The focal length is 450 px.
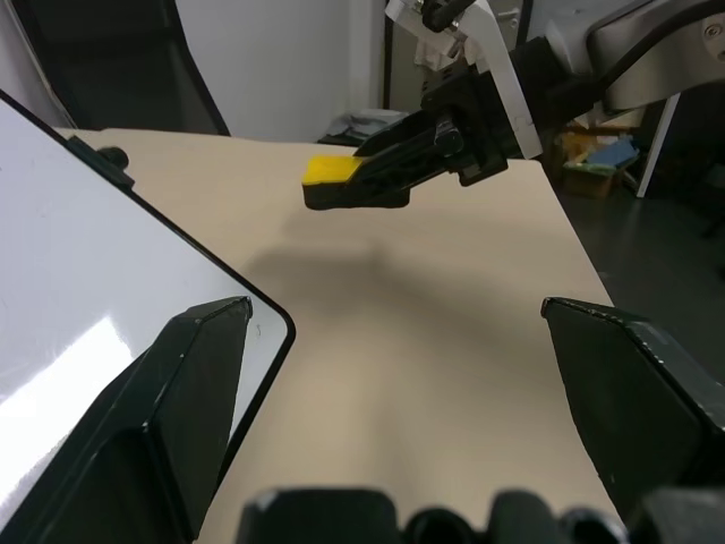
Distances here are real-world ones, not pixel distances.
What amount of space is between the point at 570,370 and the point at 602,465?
19 millimetres

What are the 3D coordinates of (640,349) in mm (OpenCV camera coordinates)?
(43, 12, 69)

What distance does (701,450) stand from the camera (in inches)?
2.32

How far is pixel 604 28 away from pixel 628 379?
20.3cm

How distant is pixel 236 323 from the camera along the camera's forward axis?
0.095 m

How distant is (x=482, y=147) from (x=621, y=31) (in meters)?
0.080

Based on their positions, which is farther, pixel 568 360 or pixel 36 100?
pixel 36 100

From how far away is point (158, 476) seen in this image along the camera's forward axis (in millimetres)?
60

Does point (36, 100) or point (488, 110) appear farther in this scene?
point (36, 100)

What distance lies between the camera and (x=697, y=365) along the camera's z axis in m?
0.065

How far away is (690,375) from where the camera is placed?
0.063 m

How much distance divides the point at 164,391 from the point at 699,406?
0.072 meters

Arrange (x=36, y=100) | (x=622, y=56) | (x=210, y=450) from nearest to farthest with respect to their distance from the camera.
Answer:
(x=210, y=450)
(x=622, y=56)
(x=36, y=100)

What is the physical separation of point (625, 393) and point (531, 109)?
0.608 ft

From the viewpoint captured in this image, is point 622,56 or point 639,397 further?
point 622,56

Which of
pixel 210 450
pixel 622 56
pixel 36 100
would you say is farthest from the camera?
pixel 36 100

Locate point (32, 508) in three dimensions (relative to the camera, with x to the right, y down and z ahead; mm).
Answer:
(-38, 27, 51)

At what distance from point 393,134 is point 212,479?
22.6 centimetres

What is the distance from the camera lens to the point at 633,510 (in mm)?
69

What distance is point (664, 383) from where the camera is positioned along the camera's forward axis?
64 mm

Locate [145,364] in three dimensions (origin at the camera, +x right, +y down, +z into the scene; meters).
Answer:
(-0.032, 0.014, 0.066)

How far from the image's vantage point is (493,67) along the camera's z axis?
0.215 m

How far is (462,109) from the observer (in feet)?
0.758
